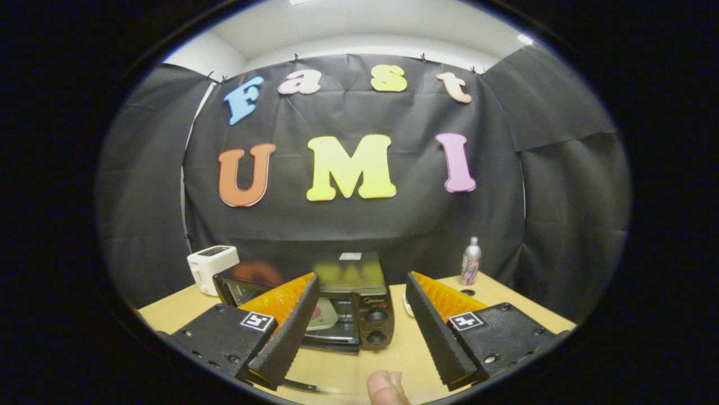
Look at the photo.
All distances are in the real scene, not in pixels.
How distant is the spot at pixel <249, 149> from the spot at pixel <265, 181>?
19.5 centimeters
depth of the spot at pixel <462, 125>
71.2 centimeters
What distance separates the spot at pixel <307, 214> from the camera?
69.4 centimeters
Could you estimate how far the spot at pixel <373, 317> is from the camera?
21.4 centimeters
